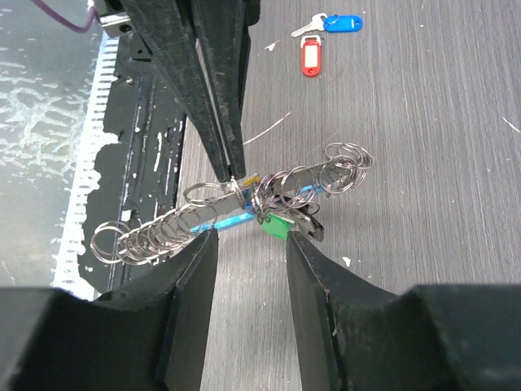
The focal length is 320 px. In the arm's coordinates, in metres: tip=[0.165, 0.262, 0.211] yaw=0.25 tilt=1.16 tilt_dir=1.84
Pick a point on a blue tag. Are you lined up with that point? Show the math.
Blue tag: at (335, 24)
Spot straight below the gripper: (263, 269)
Error right in the picture ~ 0.095 m
Error up in the picture ~ 0.302 m
Picture right, in the arm's axes = (cos(yaw), sin(yaw)) = (cos(0.25), sin(0.25)) = (0.969, 0.247)
Picture up, in the arm's axes = (-sin(yaw), cos(yaw)) = (-0.247, 0.969)
Move = error right * picture right + error up * picture up = 0.095 * (0.969, 0.247) + 0.302 * (-0.247, 0.969) = (0.017, 0.316) m
Goal = tip + move = (0.165, 0.262) + (0.017, 0.316) = (0.182, 0.578) m
Length of the move = sqrt(0.017**2 + 0.316**2) = 0.316 m
Lined up (within 0.02 m)? 0.316 >= 0.02, so no
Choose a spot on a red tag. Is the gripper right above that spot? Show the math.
Red tag: at (310, 44)
Spot straight below the gripper: (263, 269)
Error right in the picture ~ 0.061 m
Error up in the picture ~ 0.272 m
Picture right, in the arm's axes = (cos(yaw), sin(yaw)) = (cos(0.25), sin(0.25)) = (0.969, 0.247)
Picture up, in the arm's axes = (-sin(yaw), cos(yaw)) = (-0.247, 0.969)
Move = error right * picture right + error up * picture up = 0.061 * (0.969, 0.247) + 0.272 * (-0.247, 0.969) = (-0.008, 0.279) m
Goal = tip + move = (0.165, 0.262) + (-0.008, 0.279) = (0.157, 0.541) m
Length of the move = sqrt((-0.008)**2 + 0.279**2) = 0.279 m
Lined up (within 0.02 m)? 0.279 >= 0.02, so no
